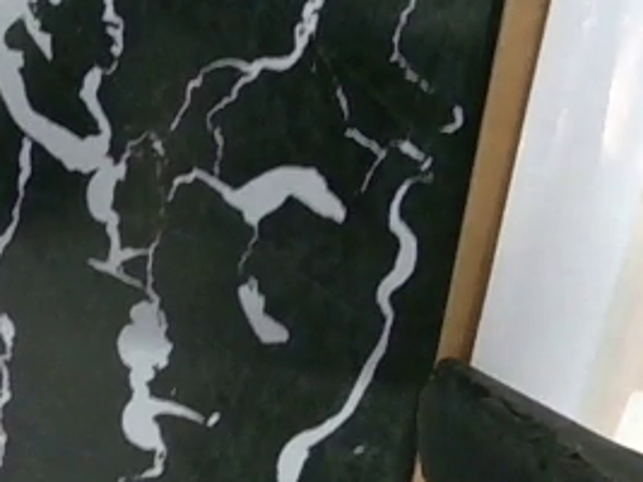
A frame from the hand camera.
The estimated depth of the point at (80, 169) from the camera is 151 mm.
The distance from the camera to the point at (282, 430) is 169 mm.
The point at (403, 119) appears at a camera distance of 144 mm.
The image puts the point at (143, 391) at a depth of 168 mm.
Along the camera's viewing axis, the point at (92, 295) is 160 mm out.
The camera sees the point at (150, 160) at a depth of 149 mm.
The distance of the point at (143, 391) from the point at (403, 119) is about 62 mm.
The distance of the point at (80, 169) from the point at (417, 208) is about 49 mm.
